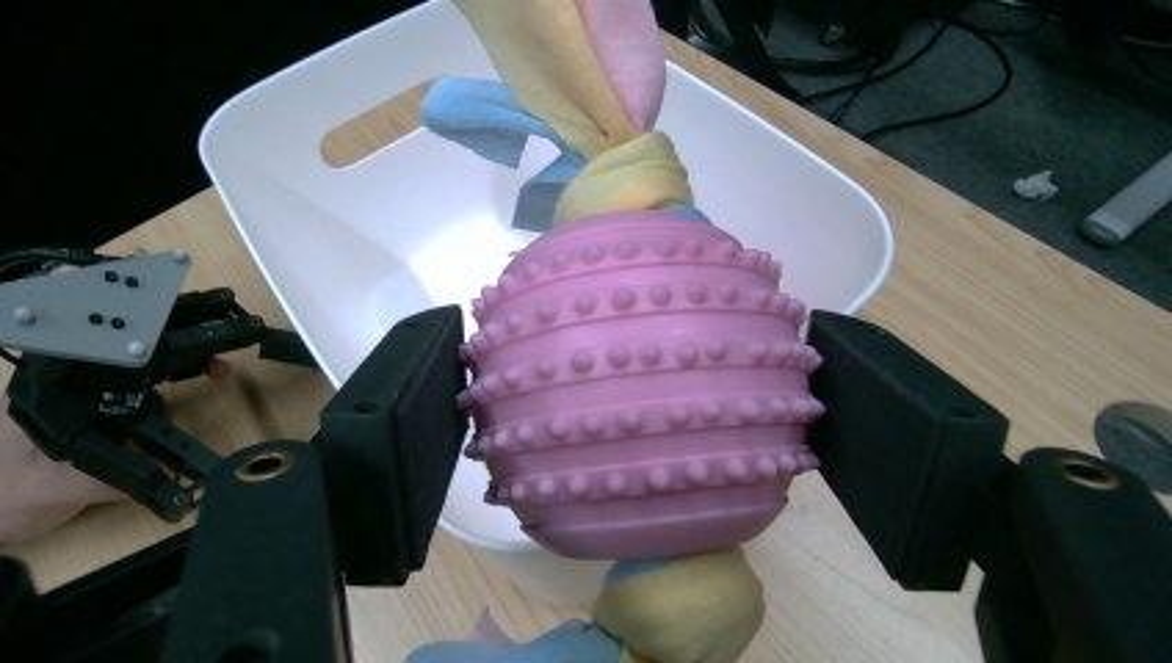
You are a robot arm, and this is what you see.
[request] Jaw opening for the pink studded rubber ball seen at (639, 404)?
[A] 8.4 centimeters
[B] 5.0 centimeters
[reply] [B]
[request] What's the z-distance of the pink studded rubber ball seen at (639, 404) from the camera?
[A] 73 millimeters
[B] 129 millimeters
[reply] [A]
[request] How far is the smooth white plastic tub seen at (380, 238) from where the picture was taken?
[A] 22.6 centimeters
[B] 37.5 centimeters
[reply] [B]
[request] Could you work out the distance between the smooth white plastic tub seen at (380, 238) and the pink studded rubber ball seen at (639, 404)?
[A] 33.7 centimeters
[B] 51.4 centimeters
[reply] [A]
